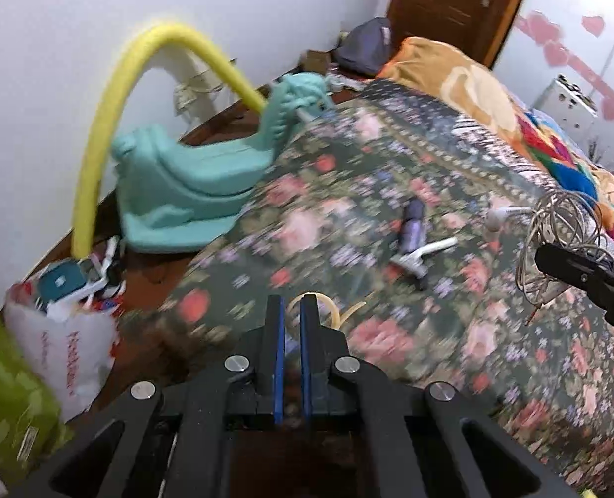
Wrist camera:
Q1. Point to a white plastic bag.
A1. (61, 345)

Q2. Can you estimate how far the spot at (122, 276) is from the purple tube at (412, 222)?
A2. Roughly 747mm.

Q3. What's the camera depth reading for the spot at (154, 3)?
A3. Roughly 508mm.

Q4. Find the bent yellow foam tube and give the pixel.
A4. (116, 108)

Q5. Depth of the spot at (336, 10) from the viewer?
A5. Roughly 1446mm.

